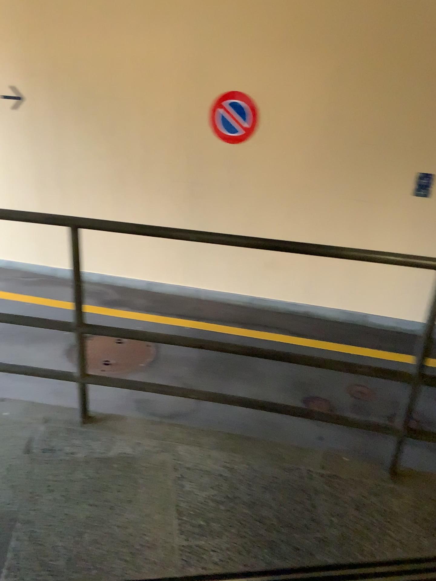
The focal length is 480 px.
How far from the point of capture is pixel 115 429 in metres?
2.11

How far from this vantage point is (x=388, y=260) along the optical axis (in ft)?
4.97

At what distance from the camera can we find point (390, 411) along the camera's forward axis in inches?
146

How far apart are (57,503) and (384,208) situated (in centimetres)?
418

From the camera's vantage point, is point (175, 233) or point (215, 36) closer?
point (175, 233)

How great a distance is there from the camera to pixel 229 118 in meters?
4.86

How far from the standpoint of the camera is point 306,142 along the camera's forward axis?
4.77 m

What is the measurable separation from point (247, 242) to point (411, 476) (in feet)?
3.90

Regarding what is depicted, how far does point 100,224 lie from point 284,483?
1229 mm

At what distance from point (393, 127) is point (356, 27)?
941 mm

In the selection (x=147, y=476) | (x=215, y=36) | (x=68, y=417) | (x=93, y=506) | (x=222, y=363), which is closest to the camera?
(x=93, y=506)

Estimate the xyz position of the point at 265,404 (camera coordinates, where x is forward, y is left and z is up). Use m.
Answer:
(1.86, -0.19, -0.46)

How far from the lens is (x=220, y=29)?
462cm

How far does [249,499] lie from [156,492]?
0.35 m

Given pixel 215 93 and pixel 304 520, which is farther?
pixel 215 93

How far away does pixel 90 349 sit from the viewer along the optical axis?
443cm

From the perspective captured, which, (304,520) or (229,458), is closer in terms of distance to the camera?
(304,520)

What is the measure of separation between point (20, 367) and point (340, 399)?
9.02 feet

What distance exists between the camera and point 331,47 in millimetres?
4395

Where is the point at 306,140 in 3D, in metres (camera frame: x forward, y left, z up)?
(4.76, -0.88, 1.42)

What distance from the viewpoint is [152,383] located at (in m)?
1.97

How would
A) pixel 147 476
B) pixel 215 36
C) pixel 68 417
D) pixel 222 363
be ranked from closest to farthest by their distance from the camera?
pixel 147 476 < pixel 68 417 < pixel 222 363 < pixel 215 36

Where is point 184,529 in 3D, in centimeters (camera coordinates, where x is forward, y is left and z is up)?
(166, 11, -84)
